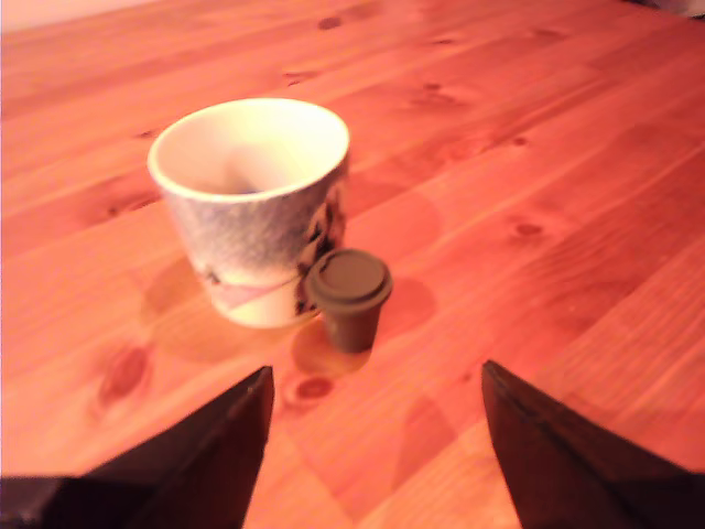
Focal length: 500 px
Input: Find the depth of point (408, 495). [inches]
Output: It's 7.3 in away.
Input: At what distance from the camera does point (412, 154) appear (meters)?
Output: It's about 0.357 m away.
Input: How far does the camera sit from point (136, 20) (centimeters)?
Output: Around 58.2 cm.
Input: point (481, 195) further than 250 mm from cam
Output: Yes
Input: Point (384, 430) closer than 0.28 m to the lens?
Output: Yes
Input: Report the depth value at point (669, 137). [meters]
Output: Somewhere near 0.366 m.
